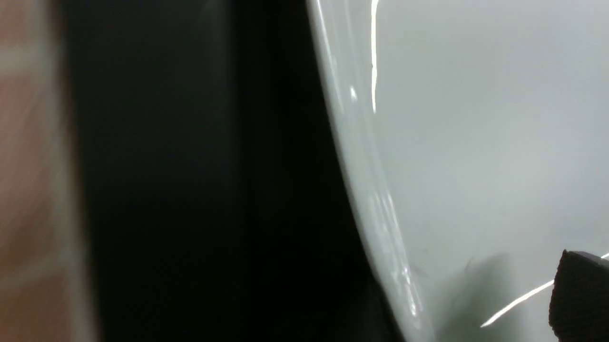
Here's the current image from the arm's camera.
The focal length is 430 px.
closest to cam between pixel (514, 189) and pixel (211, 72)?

Pixel (211, 72) is the nearer one.

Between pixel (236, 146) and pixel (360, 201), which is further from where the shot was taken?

Pixel (360, 201) is deeper.

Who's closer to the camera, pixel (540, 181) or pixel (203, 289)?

Pixel (203, 289) is nearer.

